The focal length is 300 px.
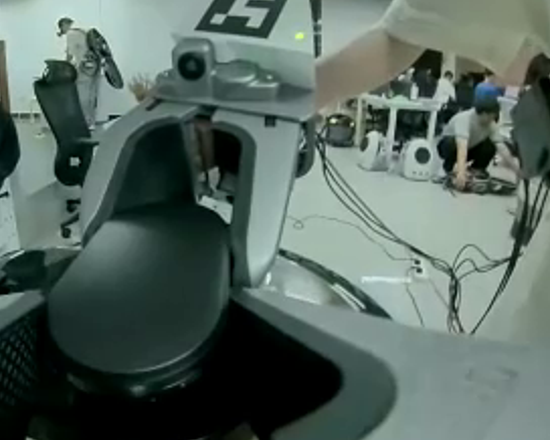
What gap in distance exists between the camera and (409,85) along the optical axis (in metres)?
3.80

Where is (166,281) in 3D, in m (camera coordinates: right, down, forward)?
(-0.036, 0.023, 0.105)

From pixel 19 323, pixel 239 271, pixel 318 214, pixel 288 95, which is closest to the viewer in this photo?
pixel 19 323

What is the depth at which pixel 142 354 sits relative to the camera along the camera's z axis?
0.280 ft

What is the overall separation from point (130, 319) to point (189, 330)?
0.063ft

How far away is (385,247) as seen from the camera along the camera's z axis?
2145mm

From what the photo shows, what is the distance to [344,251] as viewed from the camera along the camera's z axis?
6.787 ft

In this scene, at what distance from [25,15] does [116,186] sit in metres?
5.30

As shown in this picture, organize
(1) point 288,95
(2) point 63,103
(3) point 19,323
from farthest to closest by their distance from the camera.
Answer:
(2) point 63,103
(1) point 288,95
(3) point 19,323

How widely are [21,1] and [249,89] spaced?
540.3cm

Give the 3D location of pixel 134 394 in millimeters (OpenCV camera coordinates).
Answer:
(-36, 53, 81)

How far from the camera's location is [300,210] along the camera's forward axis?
8.289ft

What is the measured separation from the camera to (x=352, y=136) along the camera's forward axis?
429.4 centimetres

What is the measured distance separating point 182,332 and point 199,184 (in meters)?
0.13

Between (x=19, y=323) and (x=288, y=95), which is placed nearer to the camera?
(x=19, y=323)

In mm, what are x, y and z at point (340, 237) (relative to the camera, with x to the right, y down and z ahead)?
(438, 118, 2224)

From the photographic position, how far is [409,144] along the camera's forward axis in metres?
3.37

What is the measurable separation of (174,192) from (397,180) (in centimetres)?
348.2

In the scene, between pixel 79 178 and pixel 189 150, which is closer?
pixel 189 150

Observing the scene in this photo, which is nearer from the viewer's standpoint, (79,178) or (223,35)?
(223,35)

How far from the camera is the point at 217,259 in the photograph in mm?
118

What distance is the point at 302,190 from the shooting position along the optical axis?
9.465ft

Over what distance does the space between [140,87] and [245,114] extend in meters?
1.52
